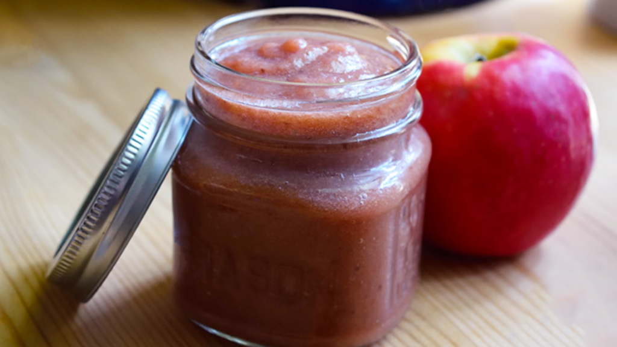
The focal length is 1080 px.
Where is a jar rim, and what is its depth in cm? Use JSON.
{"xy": [392, 39], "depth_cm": 33.7}
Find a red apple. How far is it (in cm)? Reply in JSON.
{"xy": [503, 141], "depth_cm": 34.5}
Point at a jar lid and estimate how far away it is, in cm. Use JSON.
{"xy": [121, 196], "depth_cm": 31.2}
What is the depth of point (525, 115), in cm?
34.4
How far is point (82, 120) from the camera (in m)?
0.452
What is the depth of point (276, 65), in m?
0.311
